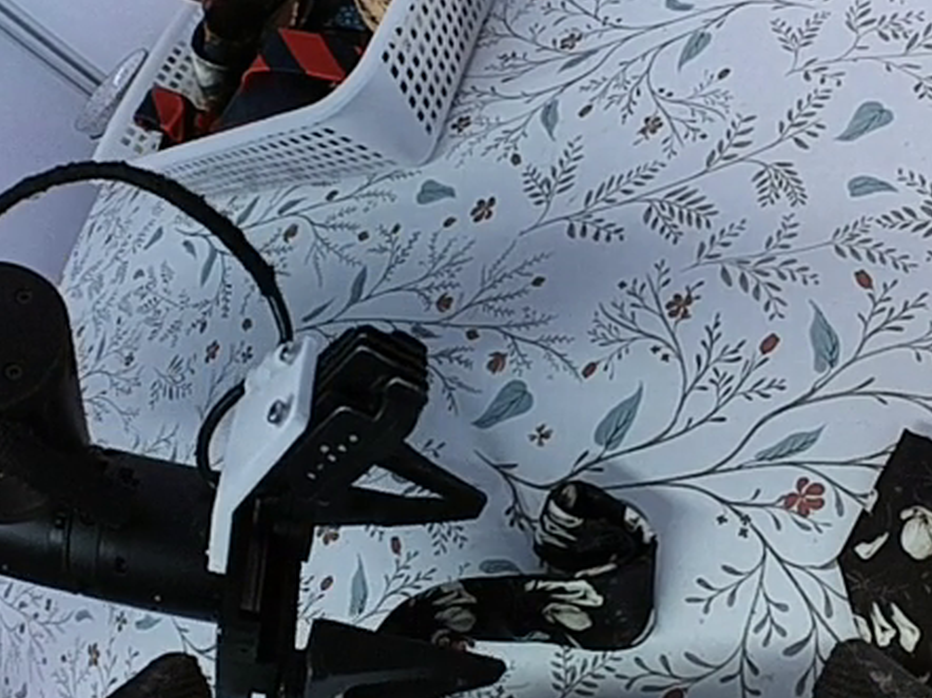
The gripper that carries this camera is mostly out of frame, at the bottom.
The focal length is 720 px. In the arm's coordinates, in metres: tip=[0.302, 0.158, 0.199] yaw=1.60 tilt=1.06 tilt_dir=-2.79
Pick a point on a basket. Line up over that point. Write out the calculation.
Basket: at (382, 119)
Spot straight below the gripper: (767, 684)
Gap right in the picture ≈ -0.147 m
Gap up in the picture ≈ 0.304 m
Picture right, in the arm's axes = (cos(yaw), sin(yaw)) = (cos(1.60), sin(1.60)) = (-0.029, 1.000)
Picture up, in the arm's axes = (-sin(yaw), cos(yaw)) = (-1.000, -0.029)
Move = gap right × picture right + gap up × picture up = -0.147 × (-0.029, 1.000) + 0.304 × (-1.000, -0.029) = (-0.300, -0.156) m
Target = tip + move = (0.302, 0.158) + (-0.300, -0.156) = (0.002, 0.002) m
Distance to move = √((-0.300)² + (-0.156)²) = 0.338 m
Already lined up (within 0.02 m)? 0.338 ≥ 0.02, so no
